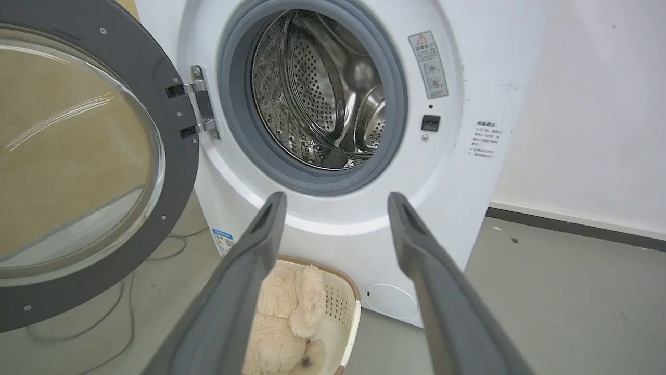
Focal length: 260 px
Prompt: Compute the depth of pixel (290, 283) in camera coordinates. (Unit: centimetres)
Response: Pixel (290, 283) sits about 50.7 cm away.

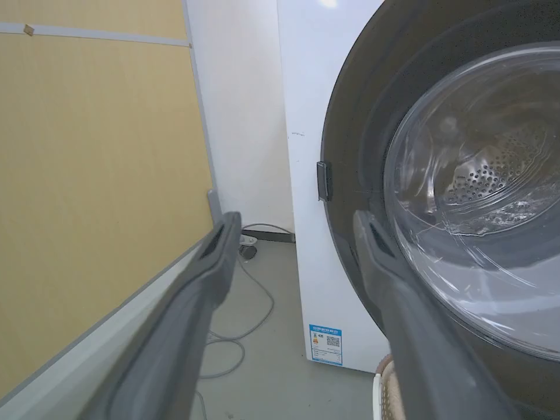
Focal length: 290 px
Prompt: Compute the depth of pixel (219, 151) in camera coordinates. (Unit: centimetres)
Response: Pixel (219, 151) sits about 111.1 cm away.

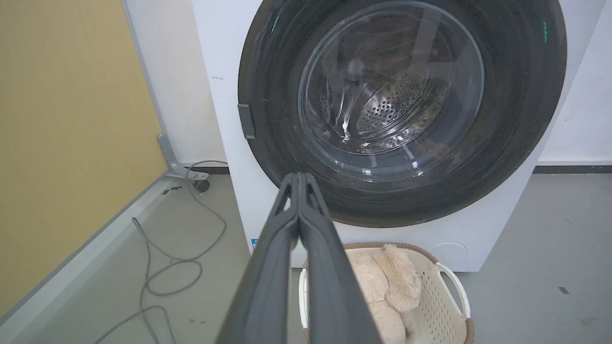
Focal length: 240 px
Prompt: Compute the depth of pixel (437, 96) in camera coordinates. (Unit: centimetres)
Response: Pixel (437, 96) sits about 41.9 cm away.

